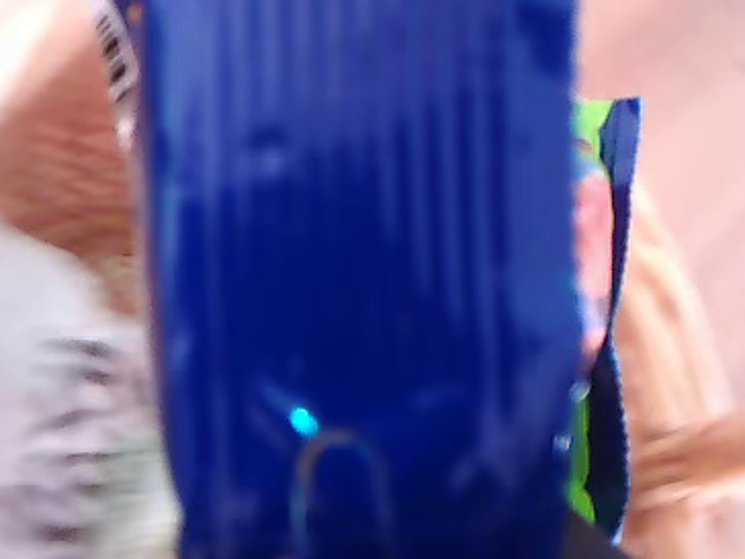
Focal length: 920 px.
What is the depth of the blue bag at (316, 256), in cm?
6.5
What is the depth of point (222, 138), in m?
0.07
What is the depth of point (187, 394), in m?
0.07
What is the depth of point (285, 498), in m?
0.07
